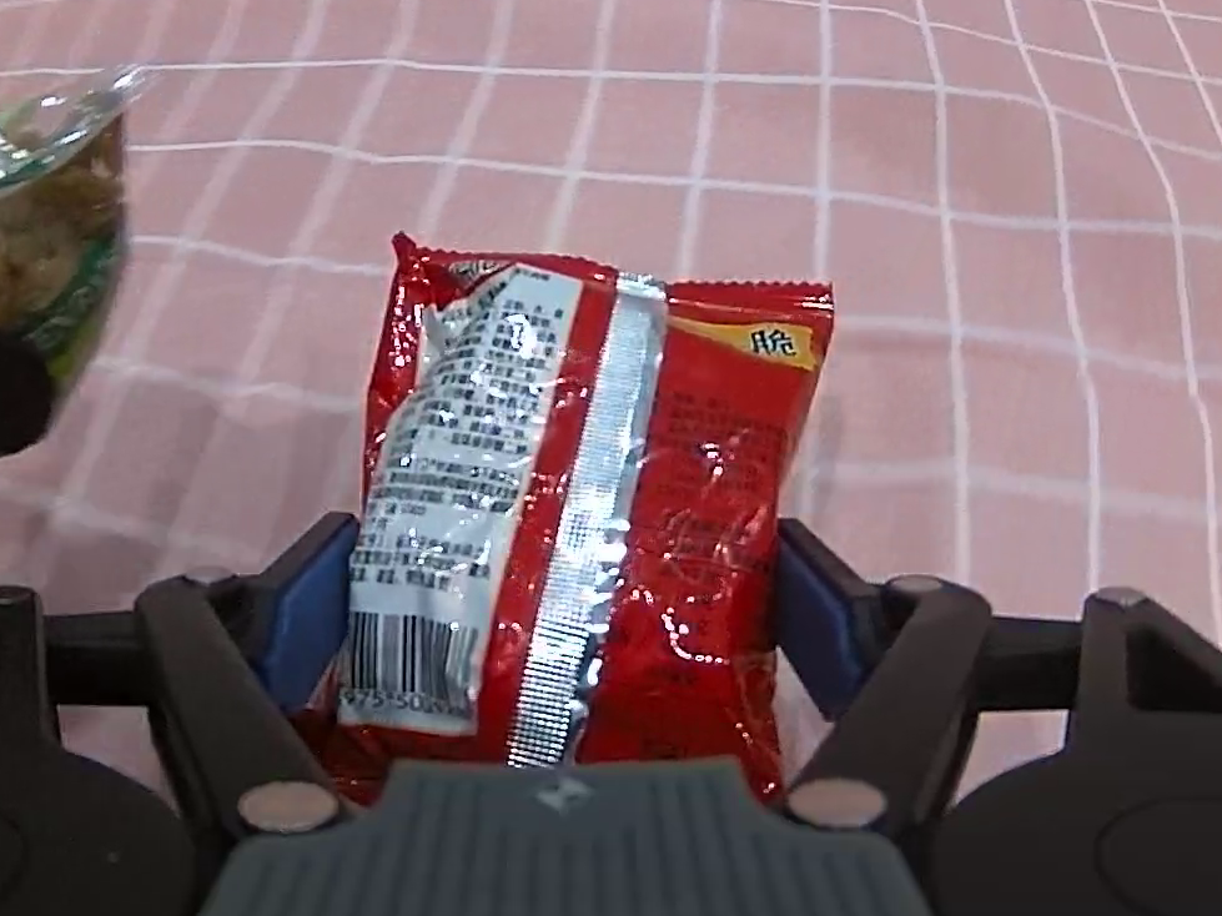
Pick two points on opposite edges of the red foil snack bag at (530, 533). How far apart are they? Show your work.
Actual size ≈ 5.8 cm
Edges: (363, 513), (772, 562)
Size in the image = √((772 - 363)² + (562 - 513)²) = 412 px
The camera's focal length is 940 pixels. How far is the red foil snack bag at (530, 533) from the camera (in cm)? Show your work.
Distance = focal length × actual size / size in the image = 940 × 5.8 / 412 = 13.2 cm
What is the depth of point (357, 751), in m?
0.117
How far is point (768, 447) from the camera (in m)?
0.136
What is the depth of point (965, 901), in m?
0.045
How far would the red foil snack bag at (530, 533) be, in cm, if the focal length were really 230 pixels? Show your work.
Distance = focal length × actual size / size in the image = 230 × 5.8 / 412 = 3.2 cm
